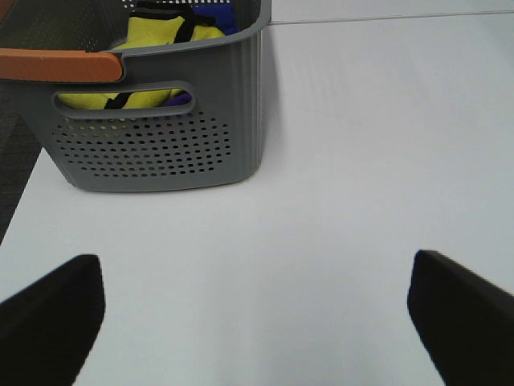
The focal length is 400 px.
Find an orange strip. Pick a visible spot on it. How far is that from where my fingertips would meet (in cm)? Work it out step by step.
Where the fingertips would meet: pixel (255, 279), depth ≈ 12.1 cm
Orange strip: pixel (60, 64), depth ≈ 29.2 cm
Forward = object depth − fingertip depth = 29.2 − 12.1 = 17.1 cm
Right of the fingertips ≈ -14.2 cm
Down from the fingertips ≈ -11.3 cm
Straight-line distance = √(forward² + right² + down²) = √(17.1² + (-14.2)² + (-11.3)²) = 24.9 cm
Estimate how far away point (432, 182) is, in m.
0.431
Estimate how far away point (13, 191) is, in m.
1.383
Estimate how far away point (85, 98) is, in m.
0.359
